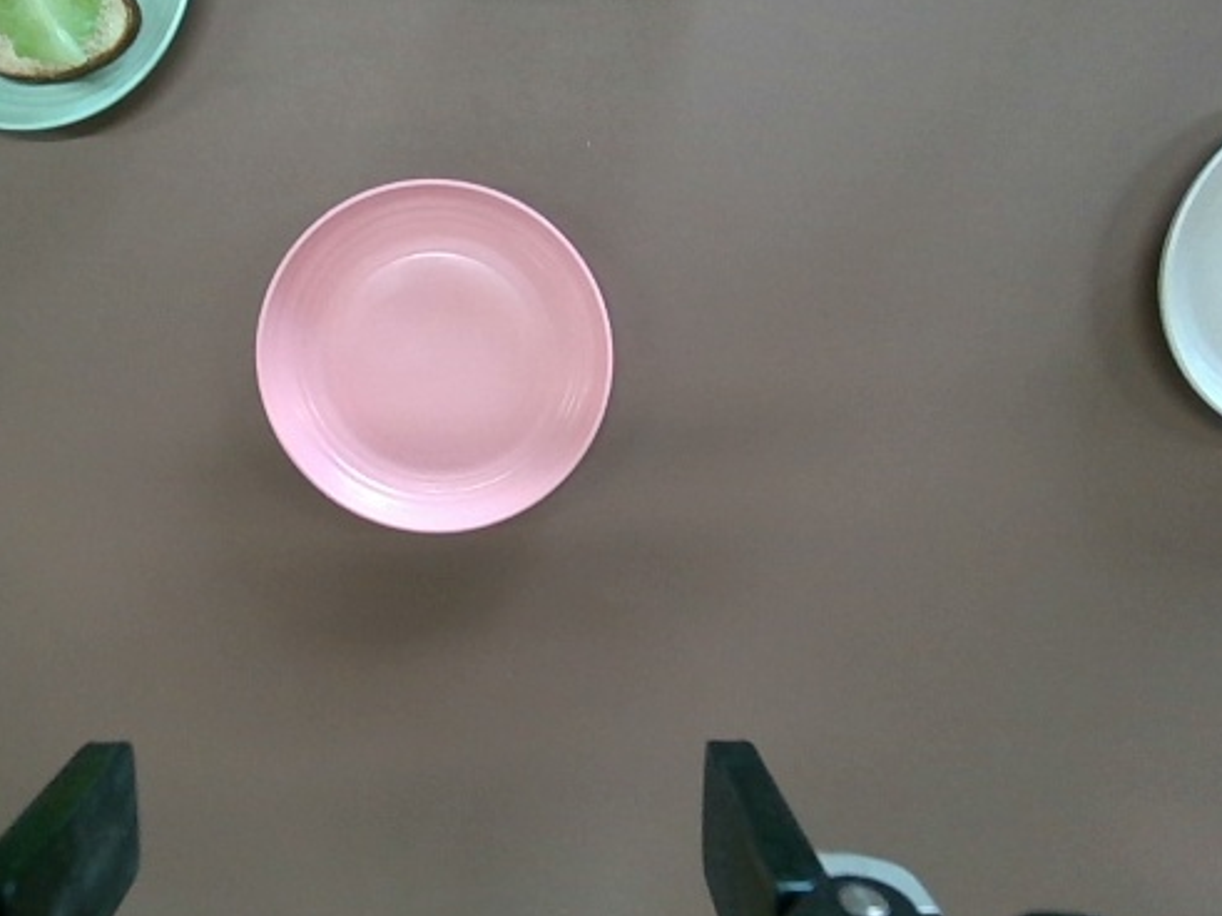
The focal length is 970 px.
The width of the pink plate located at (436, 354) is 199 millimetres.
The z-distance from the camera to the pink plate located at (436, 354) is 556 millimetres.
